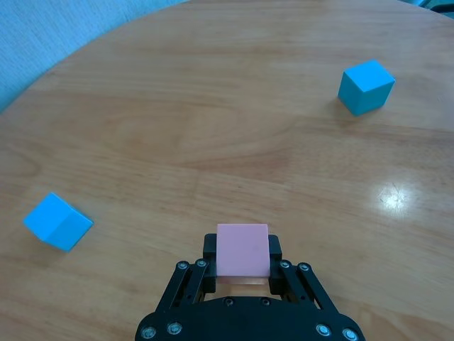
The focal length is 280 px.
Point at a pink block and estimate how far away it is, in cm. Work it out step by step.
Position in the image: (242, 243)
Edge pixels: (216, 250), (268, 250)
Size in pixels = 268 - 216 = 52 px
Real size ≈ 2.9 cm
Distance from the camera = focal length * real size / size in pixels = 280 * 2.9 / 52 = 15.6 cm
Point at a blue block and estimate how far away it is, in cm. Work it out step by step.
Position in the image: (54, 222)
Edge pixels: (38, 205), (77, 240)
Size in pixels = sqrt((77 - 38)^2 + (240 - 205)^2) = 52 px
Real size ≈ 4.1 cm
Distance from the camera = focal length * real size / size in pixels = 280 * 4.1 / 52 = 22.1 cm
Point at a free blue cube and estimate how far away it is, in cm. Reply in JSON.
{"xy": [366, 84], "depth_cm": 23.1}
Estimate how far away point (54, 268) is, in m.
0.22
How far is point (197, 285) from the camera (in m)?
0.13
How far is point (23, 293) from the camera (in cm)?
21.7
